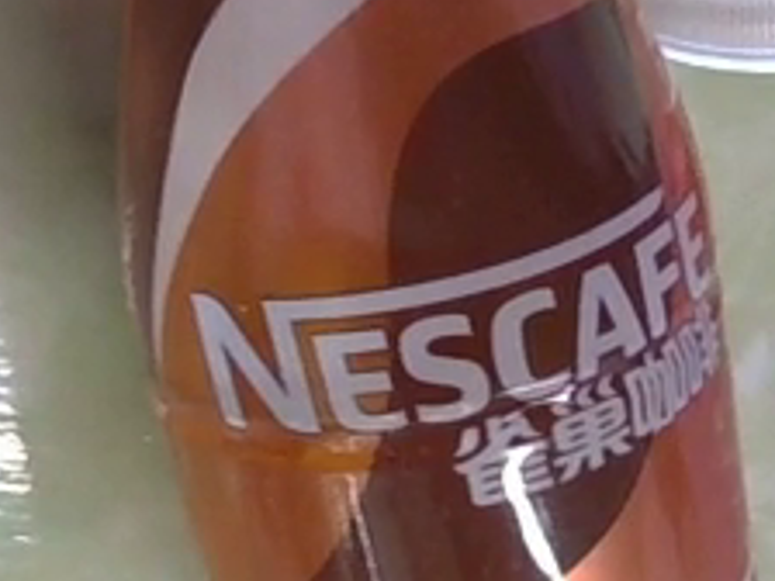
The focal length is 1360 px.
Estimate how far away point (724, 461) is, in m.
0.130
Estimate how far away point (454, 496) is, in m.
0.113
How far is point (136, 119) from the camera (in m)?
0.116
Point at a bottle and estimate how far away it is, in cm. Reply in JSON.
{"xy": [427, 302], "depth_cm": 10.8}
